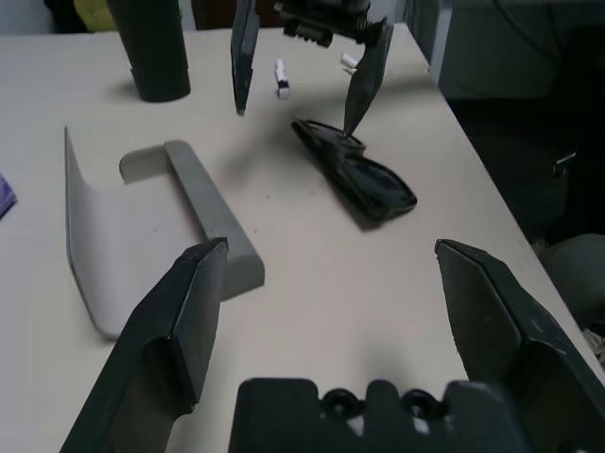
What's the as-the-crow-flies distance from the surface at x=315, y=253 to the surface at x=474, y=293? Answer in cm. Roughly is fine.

13 centimetres

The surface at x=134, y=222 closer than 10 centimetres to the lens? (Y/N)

N

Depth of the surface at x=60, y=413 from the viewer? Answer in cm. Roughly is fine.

16 centimetres

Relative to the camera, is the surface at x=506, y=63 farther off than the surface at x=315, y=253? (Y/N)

Y

